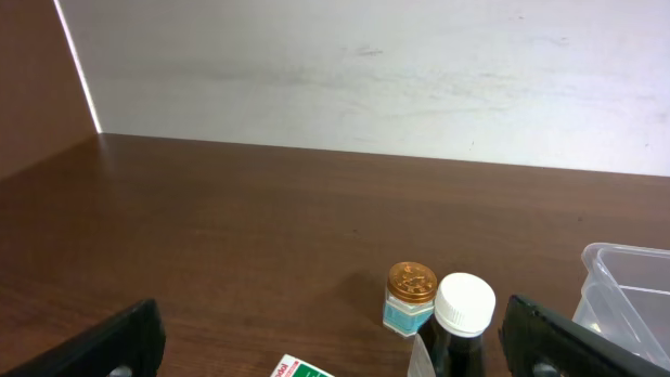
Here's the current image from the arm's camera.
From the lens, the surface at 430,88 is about 56.7 cm away.
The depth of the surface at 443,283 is 19.7 cm.
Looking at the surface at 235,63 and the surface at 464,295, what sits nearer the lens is the surface at 464,295.
